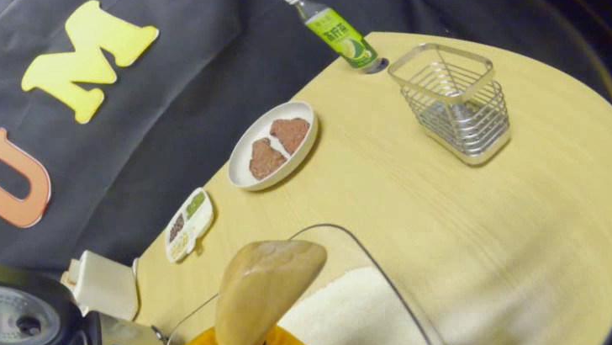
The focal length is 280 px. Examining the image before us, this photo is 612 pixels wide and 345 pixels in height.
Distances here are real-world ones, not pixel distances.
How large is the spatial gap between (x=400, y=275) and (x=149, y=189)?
71.4cm

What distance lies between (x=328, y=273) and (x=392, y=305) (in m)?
0.09

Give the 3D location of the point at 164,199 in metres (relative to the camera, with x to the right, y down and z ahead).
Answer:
(-0.417, 0.080, 0.715)

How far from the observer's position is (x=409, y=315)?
19.5cm

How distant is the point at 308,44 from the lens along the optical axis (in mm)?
689

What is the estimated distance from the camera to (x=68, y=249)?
0.58m

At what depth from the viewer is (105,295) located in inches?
15.56

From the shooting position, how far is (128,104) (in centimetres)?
58.1

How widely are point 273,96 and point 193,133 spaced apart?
249 mm

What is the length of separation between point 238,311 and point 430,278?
0.20 meters

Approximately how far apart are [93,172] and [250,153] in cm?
48.4

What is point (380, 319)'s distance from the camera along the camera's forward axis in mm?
207

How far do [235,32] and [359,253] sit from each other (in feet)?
2.16

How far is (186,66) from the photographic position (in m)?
0.60

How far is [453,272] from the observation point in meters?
0.20

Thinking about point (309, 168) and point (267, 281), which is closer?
point (267, 281)

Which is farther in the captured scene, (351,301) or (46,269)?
(46,269)

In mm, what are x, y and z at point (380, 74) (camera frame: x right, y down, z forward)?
(146, -207, 457)

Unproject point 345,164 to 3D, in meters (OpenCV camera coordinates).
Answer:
(0.056, -0.014, 0.379)

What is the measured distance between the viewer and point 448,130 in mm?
257

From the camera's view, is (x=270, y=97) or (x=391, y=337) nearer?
(x=391, y=337)

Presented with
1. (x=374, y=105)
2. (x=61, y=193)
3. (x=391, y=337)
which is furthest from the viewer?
(x=61, y=193)

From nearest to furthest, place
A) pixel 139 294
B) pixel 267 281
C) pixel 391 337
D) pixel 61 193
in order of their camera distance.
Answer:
pixel 267 281, pixel 391 337, pixel 139 294, pixel 61 193
